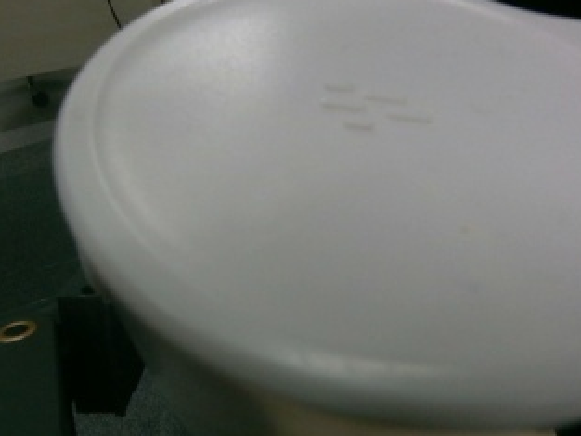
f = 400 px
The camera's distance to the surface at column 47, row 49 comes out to 1.55 m.
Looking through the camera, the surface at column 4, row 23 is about 1.42 m away.
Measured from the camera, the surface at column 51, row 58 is 1.57 m away.
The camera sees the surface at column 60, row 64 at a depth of 1.61 m.
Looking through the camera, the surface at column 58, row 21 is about 1.51 m away.
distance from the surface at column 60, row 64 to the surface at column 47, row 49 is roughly 0.07 m
